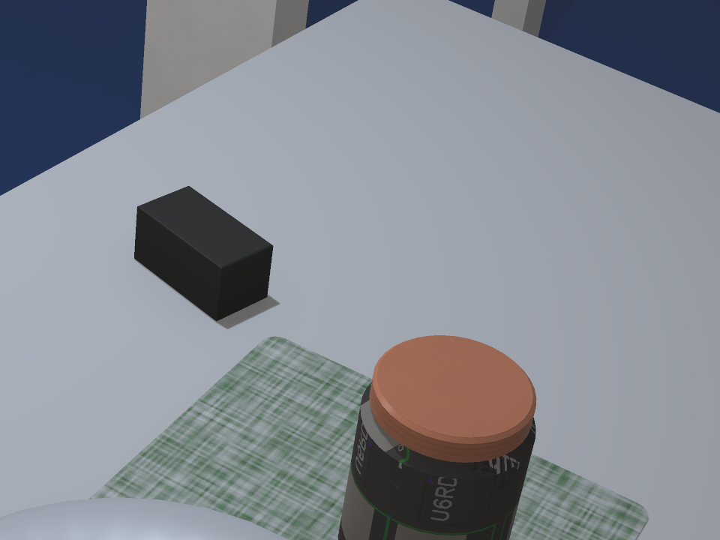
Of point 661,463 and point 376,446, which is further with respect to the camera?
point 661,463

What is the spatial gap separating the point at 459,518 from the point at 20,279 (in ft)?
1.11

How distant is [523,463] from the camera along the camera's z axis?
734mm

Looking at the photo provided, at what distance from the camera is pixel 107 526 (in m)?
0.77

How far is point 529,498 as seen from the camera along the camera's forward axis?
0.84m

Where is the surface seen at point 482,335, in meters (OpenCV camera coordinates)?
(0.072, 0.039, 0.953)

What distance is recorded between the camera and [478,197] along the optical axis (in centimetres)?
107.6

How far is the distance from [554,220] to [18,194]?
1.138 feet

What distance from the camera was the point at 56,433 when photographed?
0.84 m

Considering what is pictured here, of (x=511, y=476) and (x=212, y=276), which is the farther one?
(x=212, y=276)

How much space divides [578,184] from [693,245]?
0.302 ft

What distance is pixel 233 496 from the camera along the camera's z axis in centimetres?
81.6

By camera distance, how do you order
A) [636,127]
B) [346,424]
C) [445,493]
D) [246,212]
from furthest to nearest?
[636,127]
[246,212]
[346,424]
[445,493]

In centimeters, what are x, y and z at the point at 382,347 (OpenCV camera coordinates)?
(1.3, 4.5, 93.2)

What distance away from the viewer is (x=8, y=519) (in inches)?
29.99

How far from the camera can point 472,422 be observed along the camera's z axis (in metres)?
0.72

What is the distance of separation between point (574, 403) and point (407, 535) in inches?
8.12
